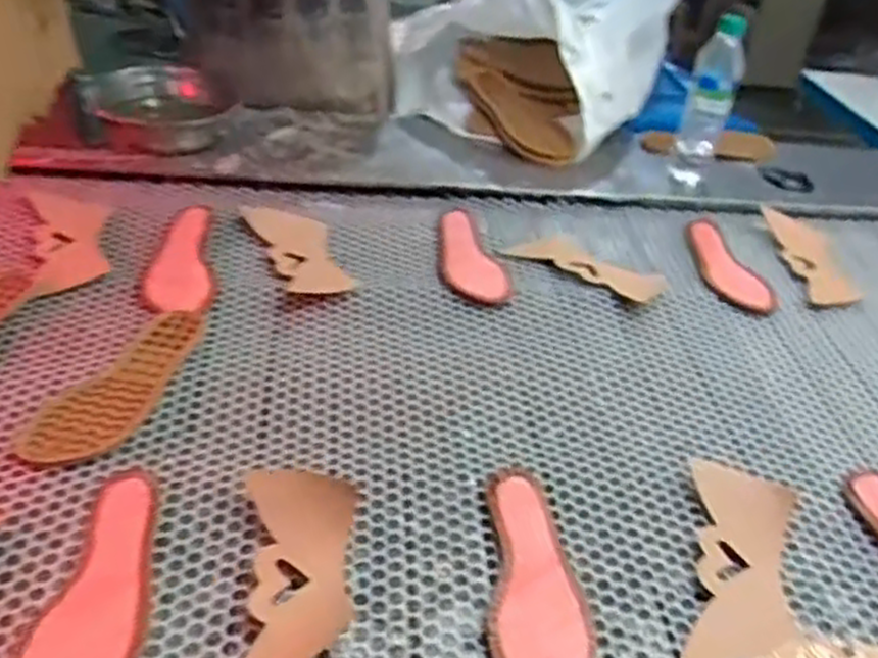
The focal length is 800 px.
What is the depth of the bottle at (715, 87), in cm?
114.0
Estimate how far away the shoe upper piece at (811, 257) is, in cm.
109.0
